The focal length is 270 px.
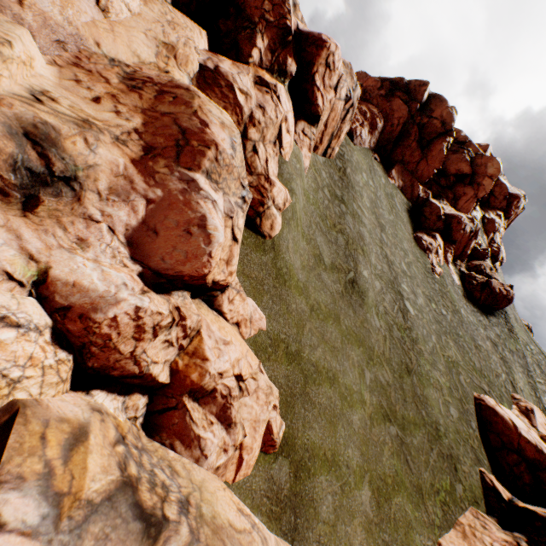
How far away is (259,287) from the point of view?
12.1 metres

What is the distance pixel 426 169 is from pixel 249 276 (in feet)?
124

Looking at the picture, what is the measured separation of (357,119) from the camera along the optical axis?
3186 cm

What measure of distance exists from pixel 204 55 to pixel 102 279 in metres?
11.8

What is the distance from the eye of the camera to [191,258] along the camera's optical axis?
650cm

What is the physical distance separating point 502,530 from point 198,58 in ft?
96.1

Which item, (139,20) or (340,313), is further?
(340,313)

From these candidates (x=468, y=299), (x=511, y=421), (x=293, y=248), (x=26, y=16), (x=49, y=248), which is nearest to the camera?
(x=49, y=248)

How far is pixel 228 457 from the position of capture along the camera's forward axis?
8141 mm

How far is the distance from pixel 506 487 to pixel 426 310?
14.2m

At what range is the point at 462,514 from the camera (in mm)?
16438

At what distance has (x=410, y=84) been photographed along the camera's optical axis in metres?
37.4

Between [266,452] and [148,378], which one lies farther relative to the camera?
[266,452]

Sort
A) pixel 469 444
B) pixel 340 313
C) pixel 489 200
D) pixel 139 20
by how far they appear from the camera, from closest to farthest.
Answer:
pixel 139 20 < pixel 340 313 < pixel 469 444 < pixel 489 200

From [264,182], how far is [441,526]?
20.9 meters

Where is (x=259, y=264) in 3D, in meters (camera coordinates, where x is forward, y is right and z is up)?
(12.38, -0.60, 0.41)

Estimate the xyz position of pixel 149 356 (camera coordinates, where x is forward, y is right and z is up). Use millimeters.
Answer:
(6508, -2939, -1983)

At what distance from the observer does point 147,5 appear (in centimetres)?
995

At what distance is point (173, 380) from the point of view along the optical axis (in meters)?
7.45

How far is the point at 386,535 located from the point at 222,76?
2194 centimetres

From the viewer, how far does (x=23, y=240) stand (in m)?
5.00

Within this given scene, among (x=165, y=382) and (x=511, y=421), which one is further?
(x=511, y=421)

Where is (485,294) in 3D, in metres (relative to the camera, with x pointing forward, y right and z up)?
(36.97, 28.82, -2.95)
